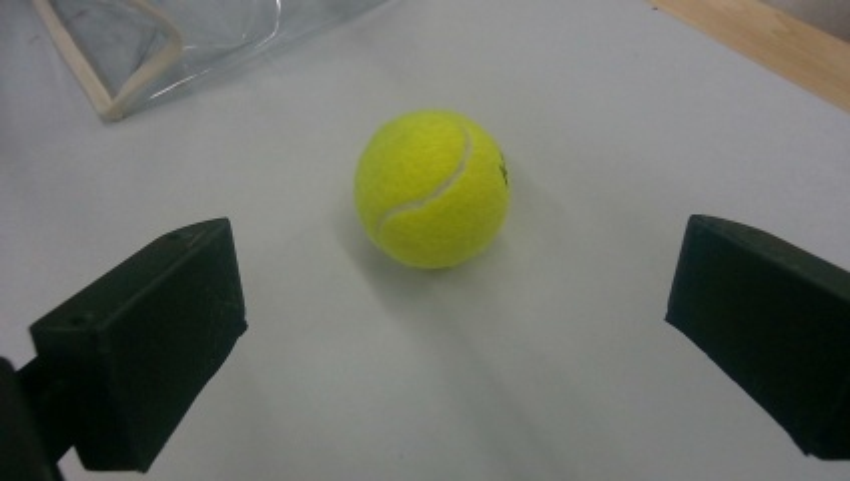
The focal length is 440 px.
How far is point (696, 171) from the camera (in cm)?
22.9
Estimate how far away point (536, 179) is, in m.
0.23
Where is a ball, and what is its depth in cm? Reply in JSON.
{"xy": [432, 187], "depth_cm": 15.9}
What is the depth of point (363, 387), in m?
0.18
